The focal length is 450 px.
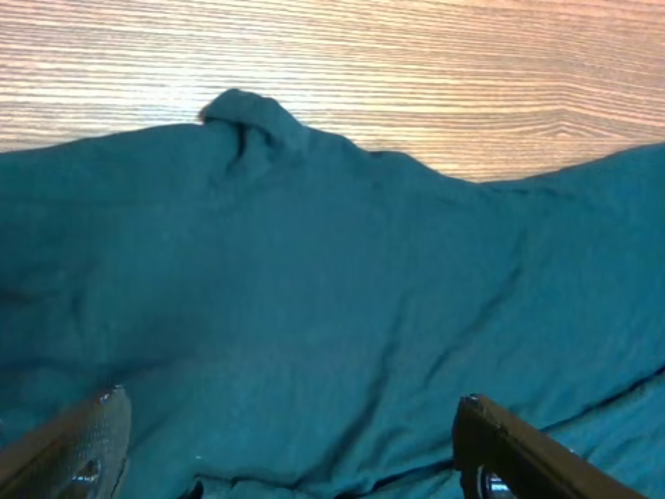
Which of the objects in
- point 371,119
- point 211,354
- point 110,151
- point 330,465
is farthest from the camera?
point 371,119

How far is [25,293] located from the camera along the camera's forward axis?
218 mm

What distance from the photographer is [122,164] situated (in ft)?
0.786

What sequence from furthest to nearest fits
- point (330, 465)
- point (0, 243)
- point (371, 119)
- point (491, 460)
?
point (371, 119), point (330, 465), point (0, 243), point (491, 460)

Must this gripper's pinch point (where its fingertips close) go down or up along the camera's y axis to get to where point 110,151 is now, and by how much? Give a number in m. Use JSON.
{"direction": "up", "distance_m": 0.087}

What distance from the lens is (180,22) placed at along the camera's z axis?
258mm

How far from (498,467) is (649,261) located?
448 millimetres

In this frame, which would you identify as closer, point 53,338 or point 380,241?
point 53,338

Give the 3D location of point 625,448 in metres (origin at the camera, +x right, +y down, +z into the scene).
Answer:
(0.260, 0.177, 0.420)

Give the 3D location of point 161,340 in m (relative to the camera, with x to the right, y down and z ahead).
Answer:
(-0.097, 0.051, 0.247)

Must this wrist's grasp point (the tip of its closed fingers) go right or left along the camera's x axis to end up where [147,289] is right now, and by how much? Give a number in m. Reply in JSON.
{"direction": "left", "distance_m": 0.095}

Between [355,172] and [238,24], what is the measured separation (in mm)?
118

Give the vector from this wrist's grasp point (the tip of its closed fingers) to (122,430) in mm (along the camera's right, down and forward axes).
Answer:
(-35, 4, -4)

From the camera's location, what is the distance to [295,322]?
28.4cm

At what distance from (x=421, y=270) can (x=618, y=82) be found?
27.8 cm

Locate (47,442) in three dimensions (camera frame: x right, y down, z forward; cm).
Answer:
(-4.3, 2.9, 6.3)

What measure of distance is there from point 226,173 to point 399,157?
0.407ft

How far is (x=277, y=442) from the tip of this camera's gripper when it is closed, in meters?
0.201

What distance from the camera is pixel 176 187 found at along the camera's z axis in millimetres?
252

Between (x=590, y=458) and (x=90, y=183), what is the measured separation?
0.442 meters

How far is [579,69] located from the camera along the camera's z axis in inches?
16.04

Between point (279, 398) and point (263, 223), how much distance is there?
10.8cm

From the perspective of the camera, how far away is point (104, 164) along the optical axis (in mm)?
235

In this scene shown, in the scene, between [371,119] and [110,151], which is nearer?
[110,151]

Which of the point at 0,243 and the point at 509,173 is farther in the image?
the point at 509,173

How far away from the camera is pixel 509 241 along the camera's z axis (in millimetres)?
365

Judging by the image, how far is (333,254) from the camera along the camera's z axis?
0.297 metres
